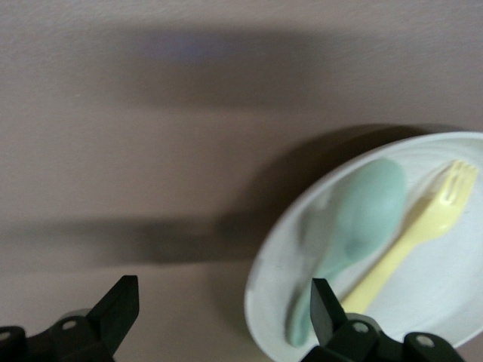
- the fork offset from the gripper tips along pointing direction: 18 mm
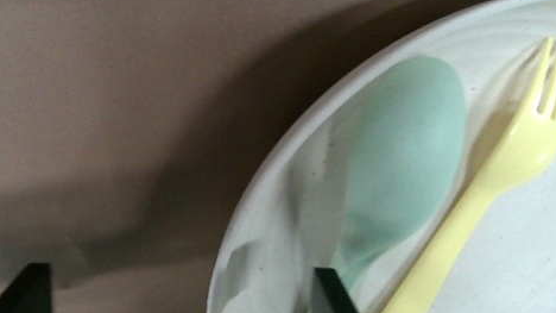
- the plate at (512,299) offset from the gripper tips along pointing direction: 42 mm
